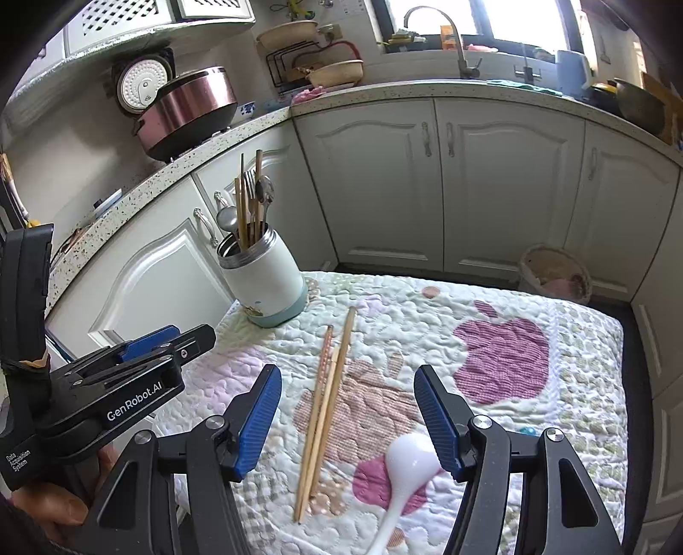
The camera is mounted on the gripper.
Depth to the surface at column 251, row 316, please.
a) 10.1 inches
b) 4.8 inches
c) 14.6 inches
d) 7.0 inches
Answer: c) 14.6 inches
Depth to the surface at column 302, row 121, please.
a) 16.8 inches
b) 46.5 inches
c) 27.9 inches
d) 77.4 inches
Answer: c) 27.9 inches
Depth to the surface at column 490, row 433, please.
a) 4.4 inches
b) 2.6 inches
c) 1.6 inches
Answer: b) 2.6 inches
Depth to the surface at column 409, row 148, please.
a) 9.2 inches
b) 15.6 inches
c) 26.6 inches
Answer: c) 26.6 inches
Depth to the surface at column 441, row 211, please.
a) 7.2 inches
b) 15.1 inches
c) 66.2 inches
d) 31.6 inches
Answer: d) 31.6 inches
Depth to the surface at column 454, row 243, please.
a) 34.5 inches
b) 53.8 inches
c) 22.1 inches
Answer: a) 34.5 inches
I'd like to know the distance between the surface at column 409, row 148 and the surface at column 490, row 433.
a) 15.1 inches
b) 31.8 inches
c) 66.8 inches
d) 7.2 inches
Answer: b) 31.8 inches
